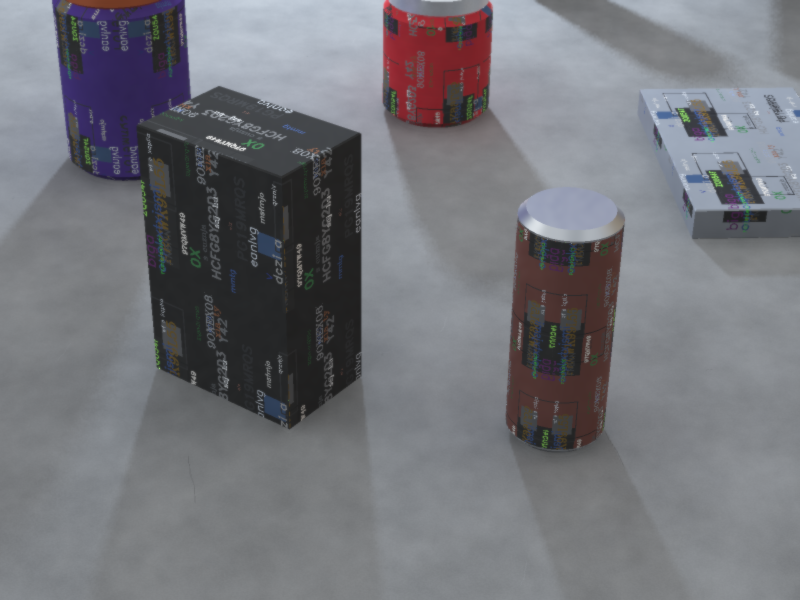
depth of the can seen at column 563, row 317: 770 mm
depth of the spot at column 366, row 302: 944 mm
depth of the box seen at column 728, row 158: 1070 mm
depth of the spot at column 367, row 225: 1027 mm
depth of the spot at column 142, row 46: 1024 mm
depth of the spot at column 368, row 59: 1266 mm
the spot at column 310, row 381 depth: 833 mm
